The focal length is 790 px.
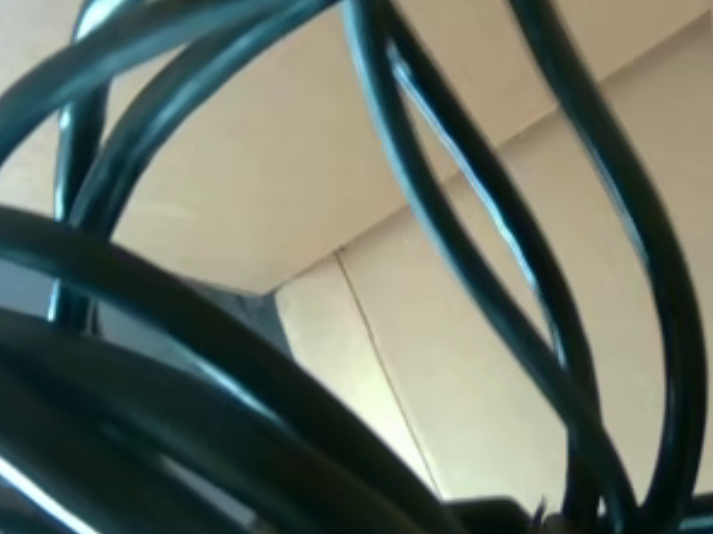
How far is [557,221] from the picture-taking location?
112.8 centimetres

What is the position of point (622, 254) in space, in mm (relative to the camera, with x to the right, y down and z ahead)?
(372, -17, 1065)

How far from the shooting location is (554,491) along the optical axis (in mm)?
1068

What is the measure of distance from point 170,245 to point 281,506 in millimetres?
1016

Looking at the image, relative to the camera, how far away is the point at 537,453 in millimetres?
1085

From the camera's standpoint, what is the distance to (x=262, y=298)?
136.7 centimetres

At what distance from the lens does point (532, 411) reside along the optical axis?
1101 mm

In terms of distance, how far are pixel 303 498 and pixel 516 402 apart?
1.07 metres

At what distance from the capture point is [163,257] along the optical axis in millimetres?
1096

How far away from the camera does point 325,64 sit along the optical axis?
2.669 feet

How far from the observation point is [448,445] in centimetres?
116.6

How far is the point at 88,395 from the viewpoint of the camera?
90 mm

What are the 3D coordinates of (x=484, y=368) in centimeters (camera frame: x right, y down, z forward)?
(19.3, 15.1, 115.7)

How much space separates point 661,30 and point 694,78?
112 millimetres

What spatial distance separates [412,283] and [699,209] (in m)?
0.45

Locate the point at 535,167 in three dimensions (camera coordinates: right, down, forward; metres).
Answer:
(0.271, -0.149, 1.159)
